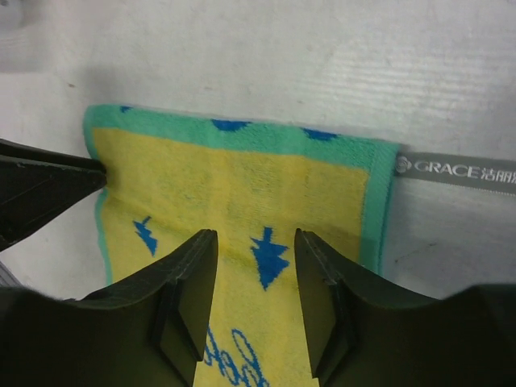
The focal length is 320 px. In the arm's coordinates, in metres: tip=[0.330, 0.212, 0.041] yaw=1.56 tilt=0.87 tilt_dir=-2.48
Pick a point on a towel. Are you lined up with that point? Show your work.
Towel: pixel (253, 181)
Going straight down, the gripper lands at: (287, 215)
Offset right in the picture ≈ -0.023 m
Offset up in the picture ≈ 0.016 m
Picture right, in the arm's axes = (cos(yaw), sin(yaw)) = (cos(1.56), sin(1.56)) = (0.011, 1.000)
Picture up, in the arm's axes = (-sin(yaw), cos(yaw)) = (-1.000, 0.011)
Move = offset right * picture right + offset up * picture up = -0.023 * (0.011, 1.000) + 0.016 * (-1.000, 0.011) = (-0.016, -0.023) m
New position = tip + move = (0.330, 0.212) + (-0.016, -0.023) = (0.314, 0.189) m
Distance to move = sqrt((-0.016)^2 + (-0.023)^2) = 0.028 m
Lined up (within 0.02 m)? 0.028 >= 0.02, so no
